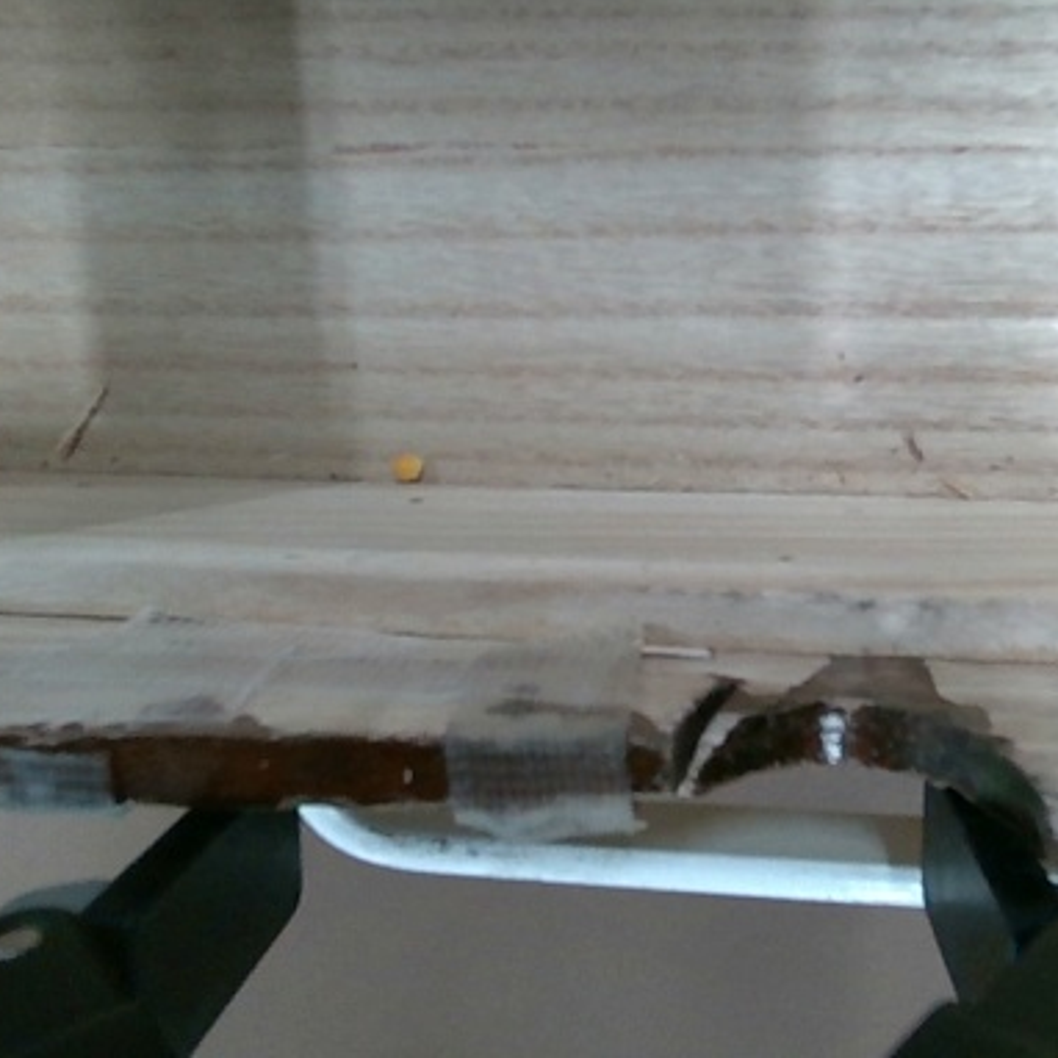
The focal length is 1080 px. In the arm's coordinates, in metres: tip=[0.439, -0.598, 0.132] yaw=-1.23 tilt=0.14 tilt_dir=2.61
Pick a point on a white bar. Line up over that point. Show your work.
White bar: pixel (696, 848)
Spot straight below the gripper: (608, 811)
Error right in the image ≈ 0.013 m
Error up in the image ≈ -0.006 m
Image right, in the arm's axes = (cos(yaw), sin(yaw)) = (cos(-1.23), sin(-1.23)) = (0.334, -0.942)
Image up, in the arm's axes = (-sin(yaw), cos(yaw)) = (0.942, 0.334)
Move = error right * image right + error up * image up = 0.013 * (0.334, -0.942) + (-0.006) * (0.942, 0.334) = (-0.001, -0.014) m
Target = tip + move = (0.439, -0.598) + (-0.001, -0.014) = (0.438, -0.612) m
Distance to move = sqrt((-0.001)^2 + (-0.014)^2) = 0.014 m
Lined up before moving (within 0.02 m)? 0.014 < 0.02, so yes
